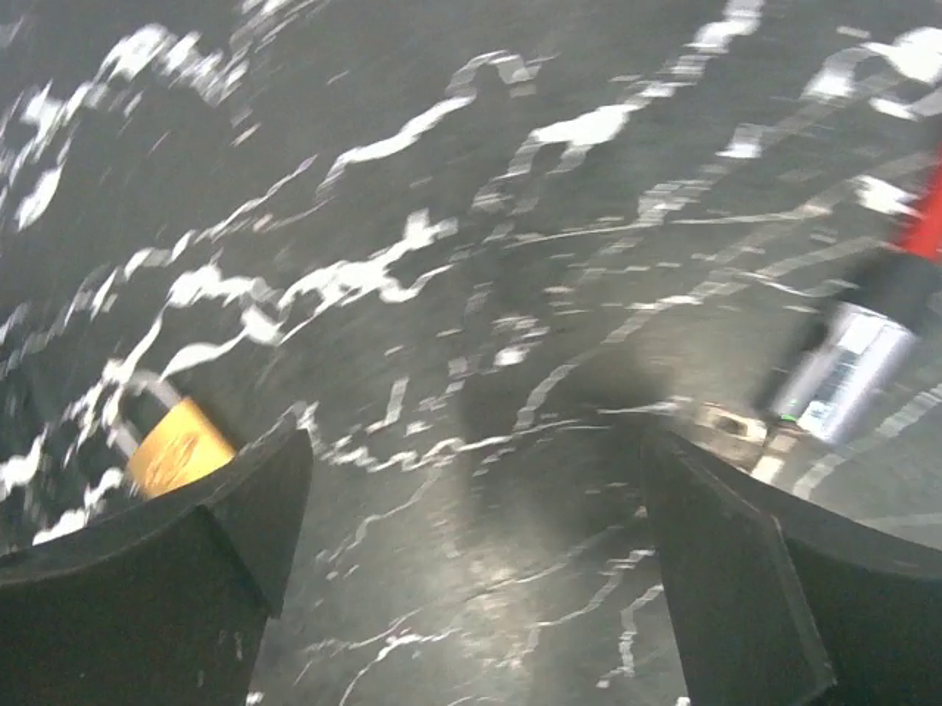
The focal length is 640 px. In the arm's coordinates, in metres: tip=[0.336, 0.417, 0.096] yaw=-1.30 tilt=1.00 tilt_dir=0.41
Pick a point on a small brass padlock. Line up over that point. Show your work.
Small brass padlock: pixel (175, 446)
Going straight down, the gripper lands at: (519, 438)
Gap right in the picture ~ -0.127 m
Gap up in the picture ~ -0.003 m
Picture right, in the arm's axes = (cos(yaw), sin(yaw)) = (cos(-1.30), sin(-1.30)) = (0.267, -0.964)
Picture up, in the arm's axes = (-sin(yaw), cos(yaw)) = (0.964, 0.267)
Move = gap right * picture right + gap up * picture up = -0.127 * (0.267, -0.964) + (-0.003) * (0.964, 0.267) = (-0.037, 0.122) m
Target = tip + move = (0.336, 0.417) + (-0.037, 0.122) = (0.299, 0.539) m
Distance to move = sqrt((-0.037)**2 + 0.122**2) = 0.127 m
Already lined up (within 0.02 m)? 0.127 >= 0.02, so no
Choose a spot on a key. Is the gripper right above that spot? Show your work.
Key: pixel (736, 427)
Going straight down, the gripper lands at: (519, 438)
Gap right in the picture ~ 0.071 m
Gap up in the picture ~ 0.003 m
Picture right, in the arm's axes = (cos(yaw), sin(yaw)) = (cos(-1.30), sin(-1.30)) = (0.267, -0.964)
Picture up, in the arm's axes = (-sin(yaw), cos(yaw)) = (0.964, 0.267)
Move = gap right * picture right + gap up * picture up = 0.071 * (0.267, -0.964) + 0.003 * (0.964, 0.267) = (0.022, -0.068) m
Target = tip + move = (0.336, 0.417) + (0.022, -0.068) = (0.358, 0.349) m
Distance to move = sqrt(0.022**2 + (-0.068)**2) = 0.071 m
Lined up (within 0.02 m)? 0.071 >= 0.02, so no
